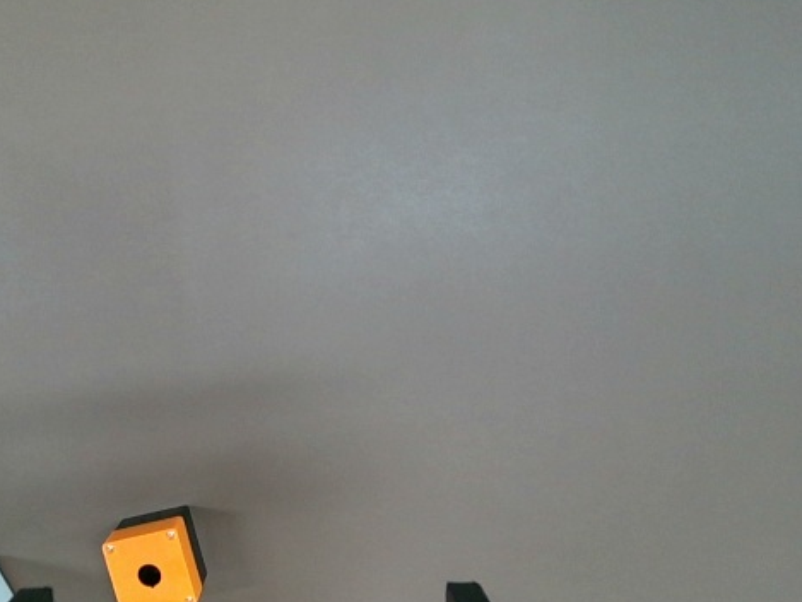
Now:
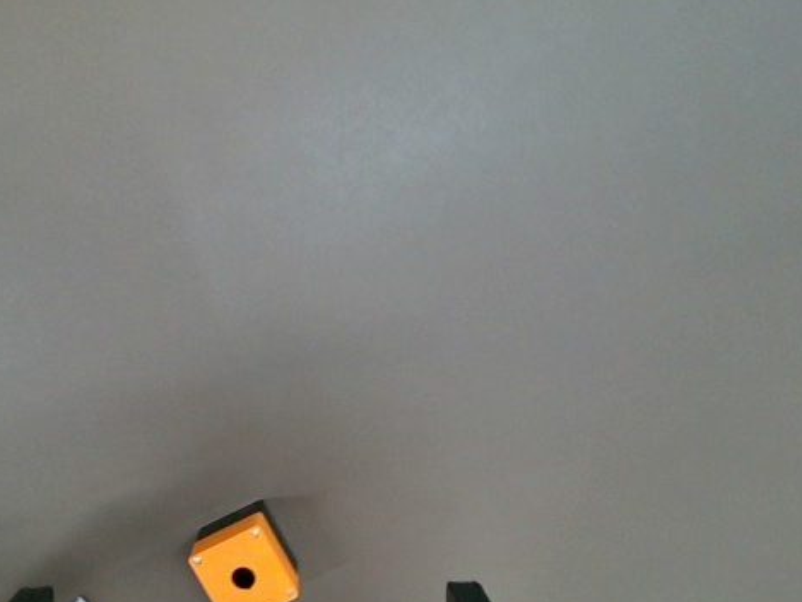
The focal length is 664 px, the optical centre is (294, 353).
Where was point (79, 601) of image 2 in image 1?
out of view
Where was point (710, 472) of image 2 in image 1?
[612, 579]
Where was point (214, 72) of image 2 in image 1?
[238, 98]
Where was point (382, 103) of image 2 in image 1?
[385, 164]
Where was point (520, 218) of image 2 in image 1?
[488, 300]
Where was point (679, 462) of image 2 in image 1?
[585, 563]
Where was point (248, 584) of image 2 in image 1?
[153, 582]
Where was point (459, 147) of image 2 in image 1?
[446, 222]
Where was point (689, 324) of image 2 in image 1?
[622, 435]
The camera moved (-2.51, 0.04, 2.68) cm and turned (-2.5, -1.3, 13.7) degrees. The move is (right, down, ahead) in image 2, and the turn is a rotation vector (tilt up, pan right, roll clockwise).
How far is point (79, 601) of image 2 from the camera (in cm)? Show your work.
In image 1: out of view, so can't triangulate
Estimated depth ≈ 65.4 cm
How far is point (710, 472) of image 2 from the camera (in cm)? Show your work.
In image 1: (612, 579)
Lens distortion: small
With the camera's turn undone = (612, 579) rotated by (2.5, 1.3, -13.7) degrees = (668, 467)
Disparity in x = 668 - 710 = -42 px
Pixels from centre = 668 - 294 = 374 px
Depth = (focal length × move right - pixels from centre × move ahead) / disparity = (664 × (-2.51) - 374 × 2.68) / (-42) = (-1666.64 - 1002.32) / (-42) = -2668.96 / (-42) = 63.5 cm
